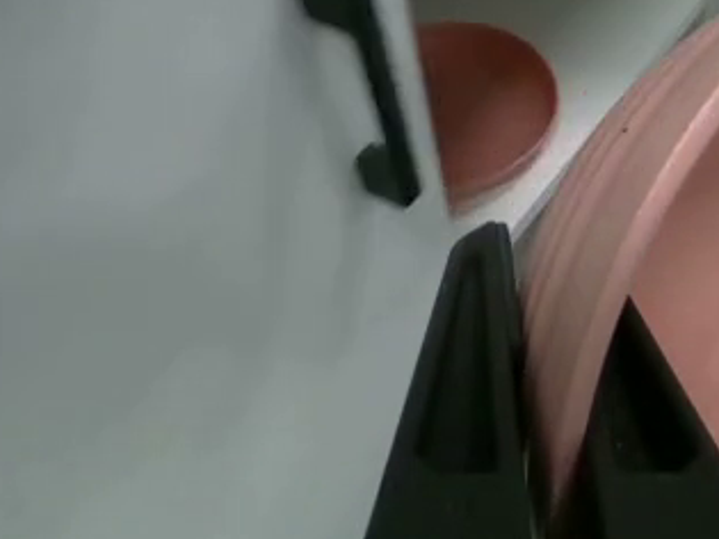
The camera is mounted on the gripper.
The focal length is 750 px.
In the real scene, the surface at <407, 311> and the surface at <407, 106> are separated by 10.7cm, point to point.
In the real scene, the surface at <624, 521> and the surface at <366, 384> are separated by 28.8cm, point to point.
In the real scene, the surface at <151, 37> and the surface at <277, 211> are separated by 7.6cm, point to point.
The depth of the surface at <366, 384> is 35.3cm.
